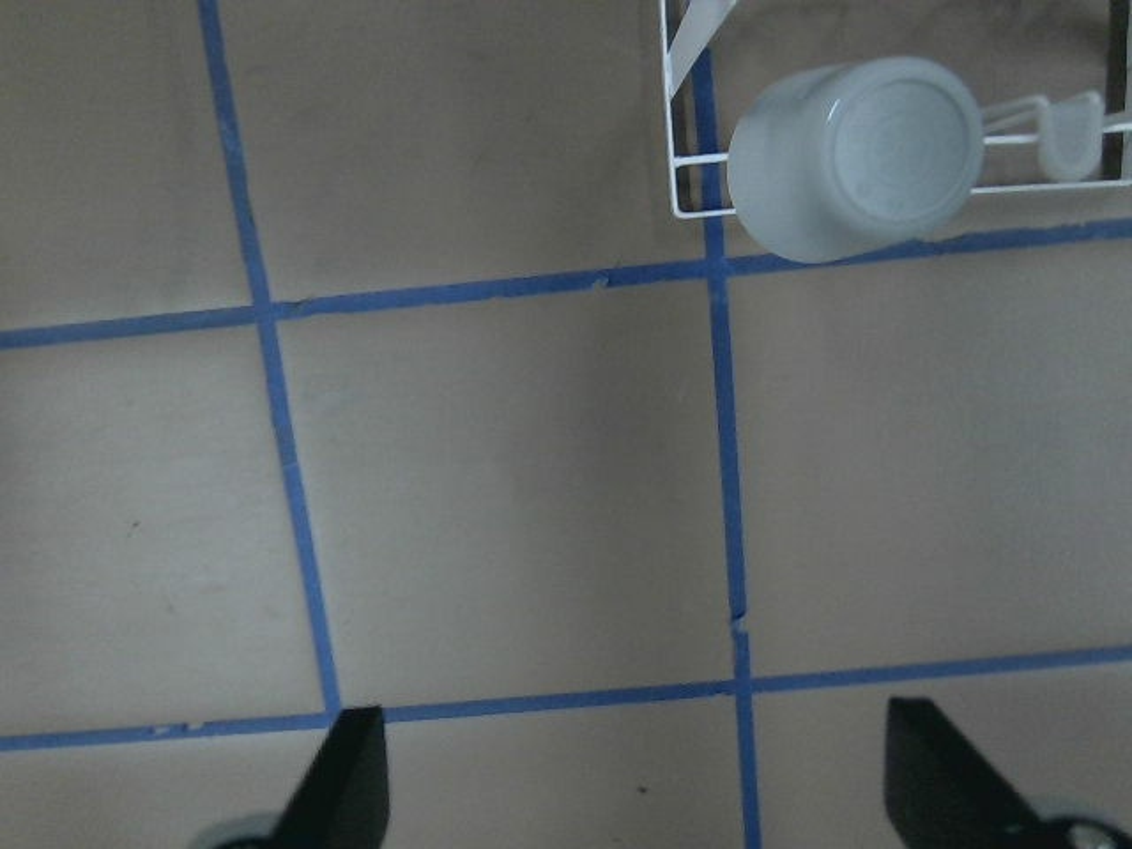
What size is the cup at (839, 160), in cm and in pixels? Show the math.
Real size ≈ 9.2 cm
Endpoints: (729, 188), (981, 125)
Size in pixels = √((981 − 729)² + (188 − 125)²) = 260 px
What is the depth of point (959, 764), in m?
0.12
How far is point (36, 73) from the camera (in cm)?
40.8
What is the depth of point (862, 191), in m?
0.26
